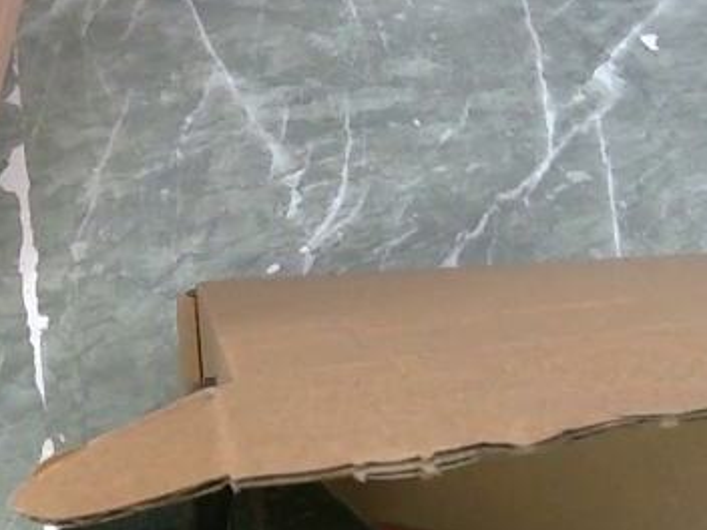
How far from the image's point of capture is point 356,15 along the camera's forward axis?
0.34 metres

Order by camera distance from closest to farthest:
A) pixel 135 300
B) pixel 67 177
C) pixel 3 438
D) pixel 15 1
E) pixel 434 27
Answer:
pixel 3 438 < pixel 135 300 < pixel 67 177 < pixel 15 1 < pixel 434 27

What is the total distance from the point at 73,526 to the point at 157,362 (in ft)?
0.53

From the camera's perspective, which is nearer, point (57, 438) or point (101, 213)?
point (57, 438)

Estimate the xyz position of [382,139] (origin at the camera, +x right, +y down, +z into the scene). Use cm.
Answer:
(1.0, -4.6, 30.1)

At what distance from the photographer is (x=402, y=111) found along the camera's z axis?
1.016 ft

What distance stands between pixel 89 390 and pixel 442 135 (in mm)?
162

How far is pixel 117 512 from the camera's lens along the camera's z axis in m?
0.08

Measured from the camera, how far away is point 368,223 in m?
0.28

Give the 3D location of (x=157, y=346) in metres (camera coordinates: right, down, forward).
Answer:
(-0.061, 0.025, 0.240)

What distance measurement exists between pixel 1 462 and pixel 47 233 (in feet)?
0.26

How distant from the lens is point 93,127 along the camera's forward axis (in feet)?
0.93

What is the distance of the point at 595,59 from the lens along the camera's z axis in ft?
1.13

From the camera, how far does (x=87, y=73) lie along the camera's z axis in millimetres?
295

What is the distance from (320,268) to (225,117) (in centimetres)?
7.3

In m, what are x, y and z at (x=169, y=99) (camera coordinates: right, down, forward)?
(-0.070, -0.063, 0.295)

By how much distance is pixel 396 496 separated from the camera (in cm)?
20.9

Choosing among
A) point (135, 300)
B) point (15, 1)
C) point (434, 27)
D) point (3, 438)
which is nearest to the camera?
point (3, 438)

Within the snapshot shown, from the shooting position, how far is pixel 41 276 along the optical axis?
0.806 ft

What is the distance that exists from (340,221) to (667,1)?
0.638 ft

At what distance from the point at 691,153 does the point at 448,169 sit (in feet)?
0.32

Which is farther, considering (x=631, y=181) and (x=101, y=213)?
(x=631, y=181)

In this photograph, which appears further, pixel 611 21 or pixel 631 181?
pixel 611 21
